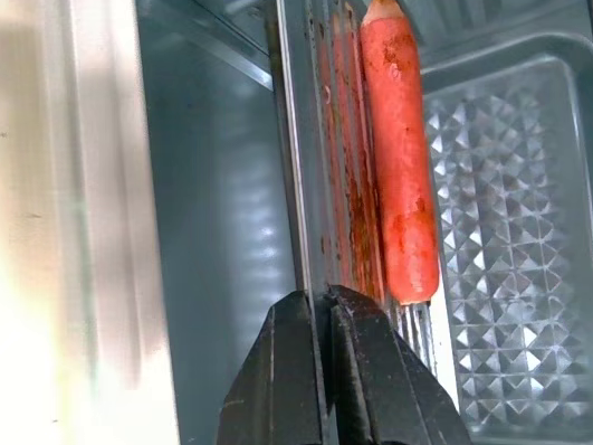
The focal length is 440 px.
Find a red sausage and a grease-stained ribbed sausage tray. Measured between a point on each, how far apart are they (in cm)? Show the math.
Red sausage: at (401, 163), depth ≈ 13.2 cm
Grease-stained ribbed sausage tray: at (342, 163), depth ≈ 11.5 cm
Difference in the image plane ≈ 2.0 cm
Depth difference = 13.2 - 11.5 = 1.7 cm
Total distance = √(difference in the image plane² + depth difference²) = √(2.0² + 1.7²) = 2.6 cm
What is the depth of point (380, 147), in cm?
13.6
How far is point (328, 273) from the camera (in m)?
0.098
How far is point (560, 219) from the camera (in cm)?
25.3
